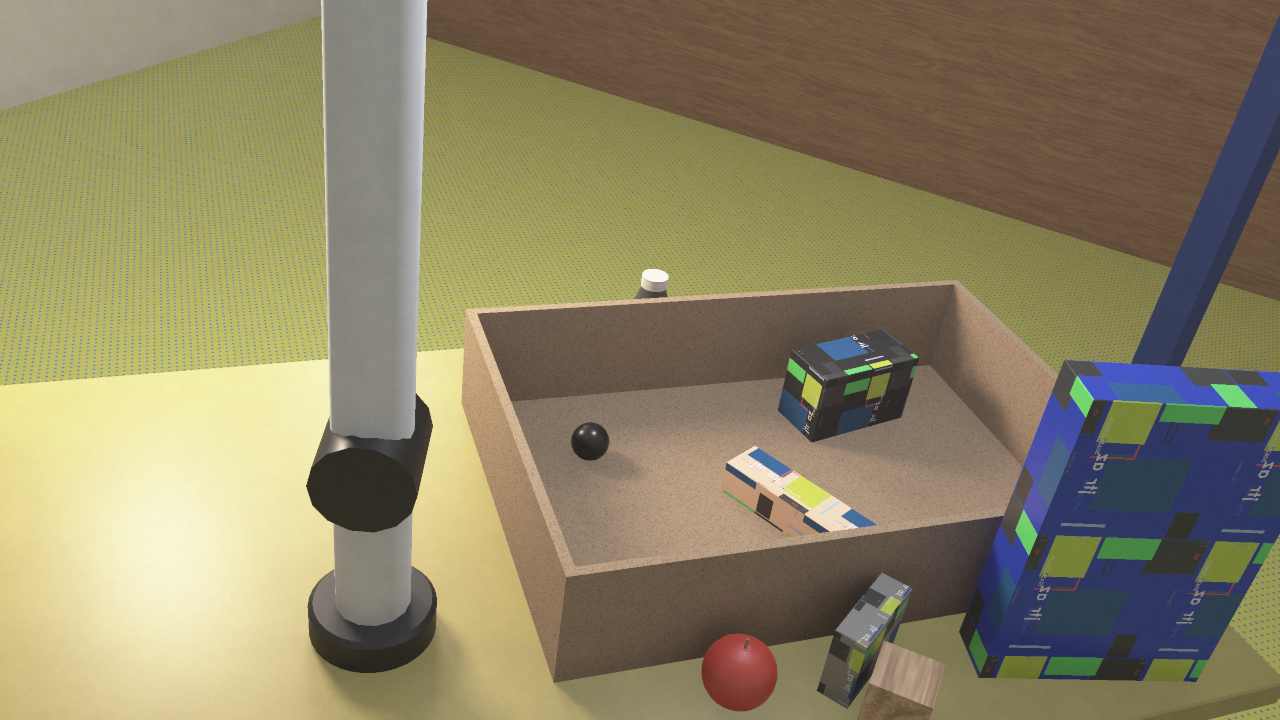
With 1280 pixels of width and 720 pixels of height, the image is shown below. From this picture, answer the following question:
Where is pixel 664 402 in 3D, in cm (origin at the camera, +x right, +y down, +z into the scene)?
(2.8, 4.8, 130.3)

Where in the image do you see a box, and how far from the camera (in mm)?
[863,639], 931 mm

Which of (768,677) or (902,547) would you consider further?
(902,547)

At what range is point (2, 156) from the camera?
3.611 m

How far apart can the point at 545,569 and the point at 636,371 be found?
39.4cm

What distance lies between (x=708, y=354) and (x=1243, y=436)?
1.924 feet

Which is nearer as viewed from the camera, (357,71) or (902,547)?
(357,71)

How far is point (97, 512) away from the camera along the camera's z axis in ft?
3.444

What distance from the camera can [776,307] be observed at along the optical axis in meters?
1.312

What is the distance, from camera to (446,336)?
306.0cm

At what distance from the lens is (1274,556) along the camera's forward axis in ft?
8.879

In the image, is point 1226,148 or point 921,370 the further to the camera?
point 1226,148

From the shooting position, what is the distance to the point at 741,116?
14.790ft

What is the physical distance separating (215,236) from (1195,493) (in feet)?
9.851

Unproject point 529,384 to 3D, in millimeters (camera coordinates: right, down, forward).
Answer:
(-121, 27, 1262)

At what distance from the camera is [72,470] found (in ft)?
3.584

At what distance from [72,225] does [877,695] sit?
307.2cm

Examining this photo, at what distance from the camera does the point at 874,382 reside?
1.271 meters
